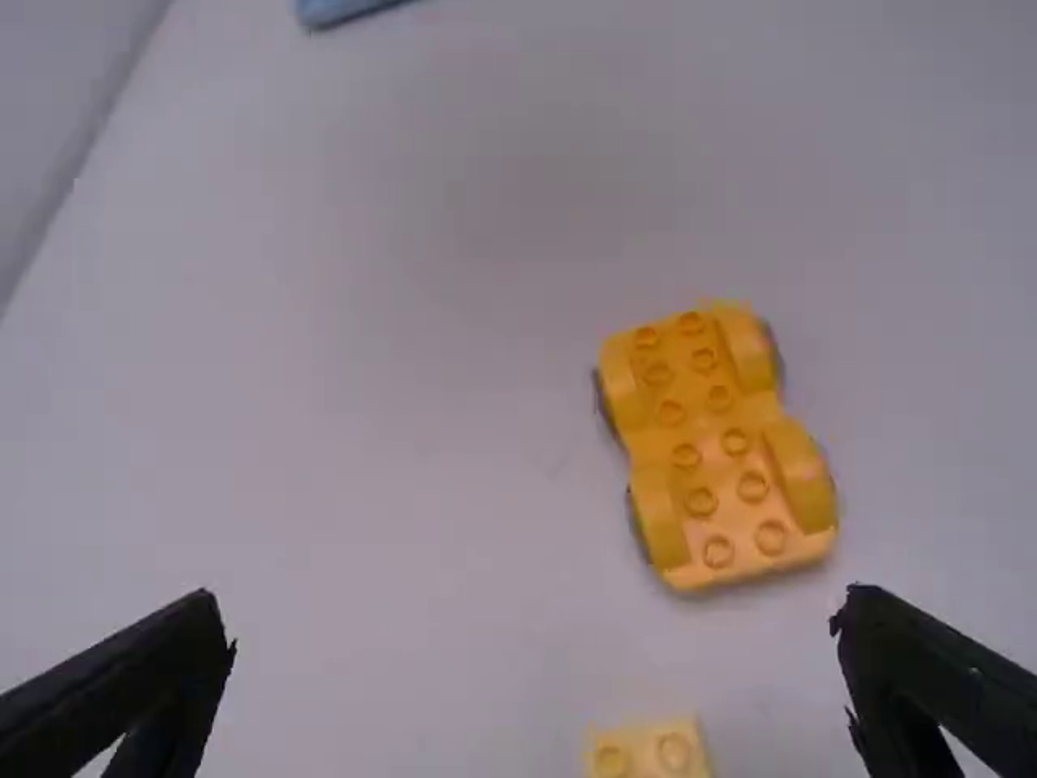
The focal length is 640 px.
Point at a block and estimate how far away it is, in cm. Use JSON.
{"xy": [648, 754], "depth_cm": 16.9}
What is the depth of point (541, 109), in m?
0.345
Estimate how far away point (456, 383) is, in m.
0.273
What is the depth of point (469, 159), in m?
0.343
